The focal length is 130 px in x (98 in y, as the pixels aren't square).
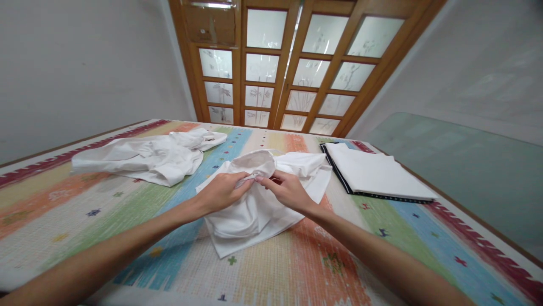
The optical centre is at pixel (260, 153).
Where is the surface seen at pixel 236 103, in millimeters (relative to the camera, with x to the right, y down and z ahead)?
(-367, -1039, 2056)

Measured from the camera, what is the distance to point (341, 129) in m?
2.114

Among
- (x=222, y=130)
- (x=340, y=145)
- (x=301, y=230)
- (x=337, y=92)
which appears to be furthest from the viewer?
(x=337, y=92)

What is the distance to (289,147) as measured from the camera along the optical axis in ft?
2.257

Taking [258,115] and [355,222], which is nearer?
[355,222]

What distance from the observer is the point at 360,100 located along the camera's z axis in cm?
178.7

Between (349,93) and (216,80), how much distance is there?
72.35 inches

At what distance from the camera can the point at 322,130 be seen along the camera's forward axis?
88.73 inches

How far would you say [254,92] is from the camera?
195.2 cm

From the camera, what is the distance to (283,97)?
1926 mm

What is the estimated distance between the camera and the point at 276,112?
2103mm

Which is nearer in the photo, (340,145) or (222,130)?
(340,145)

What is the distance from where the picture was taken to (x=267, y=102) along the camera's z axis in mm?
2015

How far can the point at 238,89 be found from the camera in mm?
1887

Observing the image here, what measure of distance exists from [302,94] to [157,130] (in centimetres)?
190.6

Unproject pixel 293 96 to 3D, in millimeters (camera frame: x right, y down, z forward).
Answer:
(478, -1094, 1887)

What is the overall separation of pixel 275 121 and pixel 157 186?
2.060 m

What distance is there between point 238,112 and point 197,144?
72.48 inches

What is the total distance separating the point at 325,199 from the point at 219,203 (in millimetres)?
330

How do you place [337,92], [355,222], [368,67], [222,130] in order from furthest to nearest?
[337,92]
[368,67]
[222,130]
[355,222]

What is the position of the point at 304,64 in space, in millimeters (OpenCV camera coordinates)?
(544, -1449, 1616)

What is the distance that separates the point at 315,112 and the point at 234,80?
1.337m

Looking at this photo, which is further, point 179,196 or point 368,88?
point 368,88
